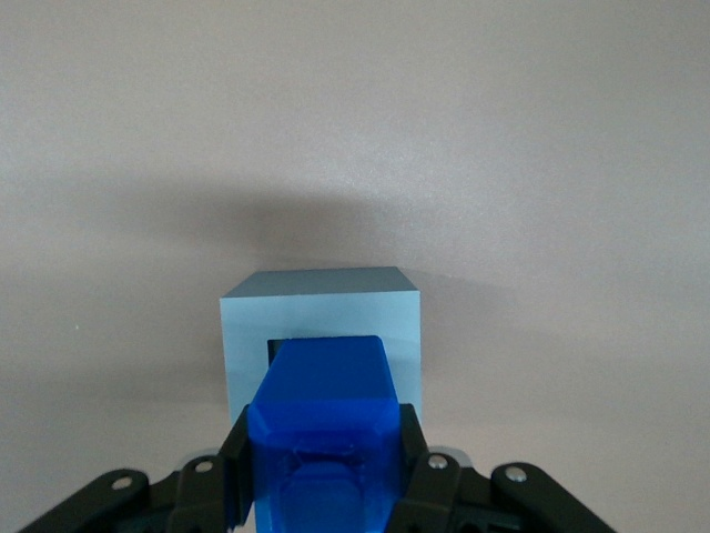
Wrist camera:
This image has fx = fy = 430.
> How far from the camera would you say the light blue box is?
Approximately 0.195m.
